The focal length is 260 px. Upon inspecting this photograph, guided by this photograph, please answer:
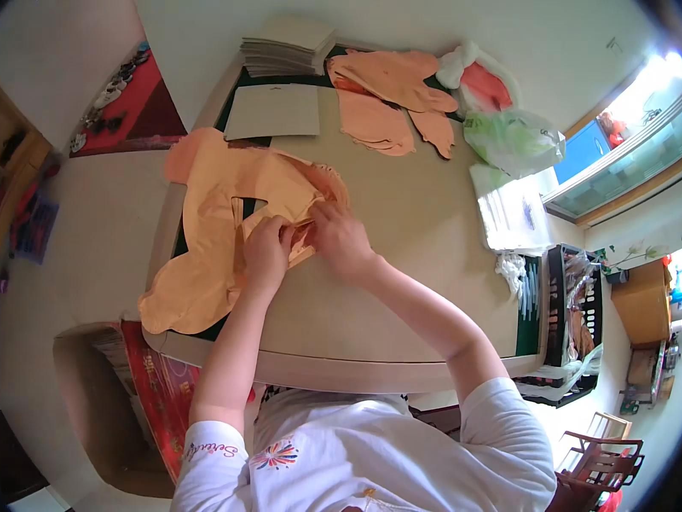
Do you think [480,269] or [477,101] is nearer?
[480,269]

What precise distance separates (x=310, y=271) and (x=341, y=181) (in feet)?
0.595

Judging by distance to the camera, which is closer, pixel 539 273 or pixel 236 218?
pixel 236 218

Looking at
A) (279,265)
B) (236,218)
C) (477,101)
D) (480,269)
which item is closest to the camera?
(279,265)

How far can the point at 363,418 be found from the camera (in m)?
0.364

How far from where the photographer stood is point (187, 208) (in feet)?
1.374

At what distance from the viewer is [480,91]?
62.5cm

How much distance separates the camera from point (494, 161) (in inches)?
20.37

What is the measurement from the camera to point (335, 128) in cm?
52.2

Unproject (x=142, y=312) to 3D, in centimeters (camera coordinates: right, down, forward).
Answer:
(-34.0, 9.9, 34.9)

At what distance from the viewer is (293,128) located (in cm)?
48.8

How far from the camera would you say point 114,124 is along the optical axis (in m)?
1.337

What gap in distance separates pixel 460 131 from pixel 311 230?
1.610 feet

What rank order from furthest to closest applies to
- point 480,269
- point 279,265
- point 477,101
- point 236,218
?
1. point 477,101
2. point 480,269
3. point 236,218
4. point 279,265

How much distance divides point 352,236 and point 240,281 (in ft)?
0.666

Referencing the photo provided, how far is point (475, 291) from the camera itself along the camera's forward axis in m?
0.491

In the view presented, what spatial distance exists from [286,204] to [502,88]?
79.1 cm

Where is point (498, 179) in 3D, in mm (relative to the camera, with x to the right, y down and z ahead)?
(406, -192, 564)

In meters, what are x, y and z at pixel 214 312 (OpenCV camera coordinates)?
(-0.207, 0.094, 0.392)

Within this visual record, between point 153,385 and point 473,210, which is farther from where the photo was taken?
point 473,210

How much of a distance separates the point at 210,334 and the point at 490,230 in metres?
0.600

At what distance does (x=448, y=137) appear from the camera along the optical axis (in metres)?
0.572

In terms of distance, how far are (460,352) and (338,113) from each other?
1.743 ft
